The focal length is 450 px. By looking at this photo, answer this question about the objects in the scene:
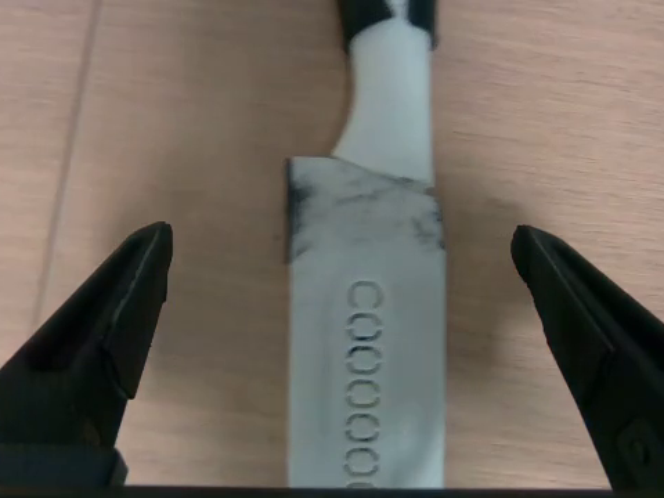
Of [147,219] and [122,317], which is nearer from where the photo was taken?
[122,317]

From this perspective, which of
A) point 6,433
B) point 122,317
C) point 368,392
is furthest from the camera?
point 368,392

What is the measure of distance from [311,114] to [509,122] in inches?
2.52

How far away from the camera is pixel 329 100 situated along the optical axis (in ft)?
0.469

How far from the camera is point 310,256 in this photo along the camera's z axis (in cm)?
12.1

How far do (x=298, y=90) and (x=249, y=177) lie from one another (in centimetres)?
3.2

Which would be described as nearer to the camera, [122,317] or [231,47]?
[122,317]

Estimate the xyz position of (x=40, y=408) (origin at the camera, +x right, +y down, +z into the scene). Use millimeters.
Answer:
(-43, 24, 64)

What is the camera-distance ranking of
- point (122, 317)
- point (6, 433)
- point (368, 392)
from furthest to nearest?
point (368, 392), point (122, 317), point (6, 433)

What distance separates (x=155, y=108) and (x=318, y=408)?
0.103 metres

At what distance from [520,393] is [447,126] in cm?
8.5

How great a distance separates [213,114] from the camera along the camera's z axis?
0.459 feet

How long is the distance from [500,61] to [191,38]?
0.332 feet

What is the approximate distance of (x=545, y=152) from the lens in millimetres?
147

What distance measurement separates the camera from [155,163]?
136mm

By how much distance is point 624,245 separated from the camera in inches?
5.72

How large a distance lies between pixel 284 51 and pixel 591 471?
16.0 cm

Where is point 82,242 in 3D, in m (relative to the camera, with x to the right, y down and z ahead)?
(-0.075, -0.002, 0.131)

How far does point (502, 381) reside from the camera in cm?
13.6

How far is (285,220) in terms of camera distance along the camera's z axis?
0.449 ft

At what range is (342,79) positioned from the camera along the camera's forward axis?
144 mm

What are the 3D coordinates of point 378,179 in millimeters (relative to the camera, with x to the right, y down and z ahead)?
(12, -19, 125)
